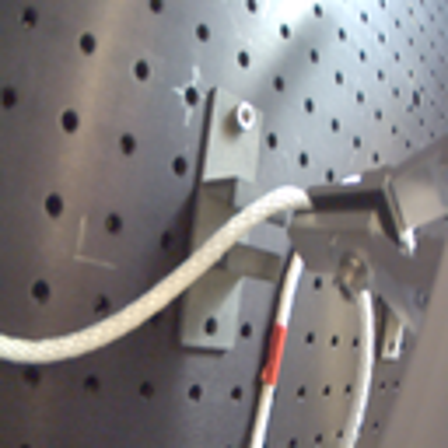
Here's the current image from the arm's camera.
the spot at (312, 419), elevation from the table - 0 centimetres
